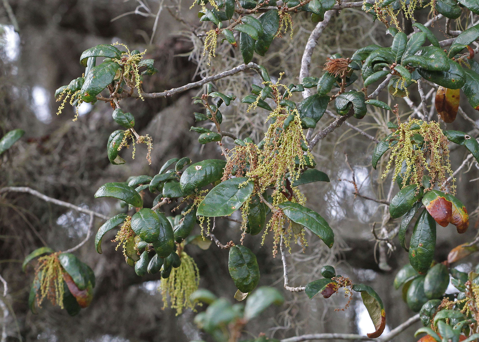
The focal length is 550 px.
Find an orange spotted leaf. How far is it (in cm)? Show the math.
Position in the image: (372, 308)
Edge pixels: (363, 284), (382, 333)
Size in the image = sqrt((382 - 363)^2 + (333 - 284)^2) = 53 px
Physical size: about 4.0 cm
Distance from the camera = focal length * physical size / size in the image = 550 * 4.0 / 53 = 41.5 cm
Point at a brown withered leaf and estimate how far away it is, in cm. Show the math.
Position in the image: (447, 103)
Edge pixels: (446, 87), (448, 123)
Size in the image = sqrt((448 - 446)^2 + (123 - 87)^2) = 36 px
Physical size: about 2.8 cm
Distance from the camera = focal length * physical size / size in the image = 550 * 2.8 / 36 = 42.8 cm
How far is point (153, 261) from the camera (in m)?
0.443
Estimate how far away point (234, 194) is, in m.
0.377
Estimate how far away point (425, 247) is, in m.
0.397
